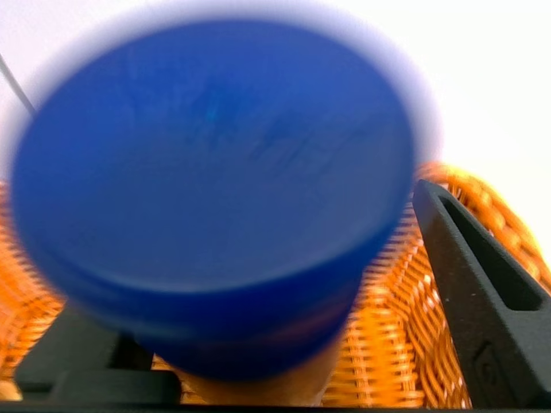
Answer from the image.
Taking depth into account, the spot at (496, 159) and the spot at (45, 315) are 287 mm apart.
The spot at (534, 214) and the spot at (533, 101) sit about 100 mm from each other.
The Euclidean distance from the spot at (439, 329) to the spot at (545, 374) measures 116 mm.
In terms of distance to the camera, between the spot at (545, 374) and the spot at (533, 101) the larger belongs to the spot at (533, 101).
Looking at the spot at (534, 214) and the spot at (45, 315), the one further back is the spot at (534, 214).
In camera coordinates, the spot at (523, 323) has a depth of 83 mm.
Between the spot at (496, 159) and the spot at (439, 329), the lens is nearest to the spot at (439, 329).
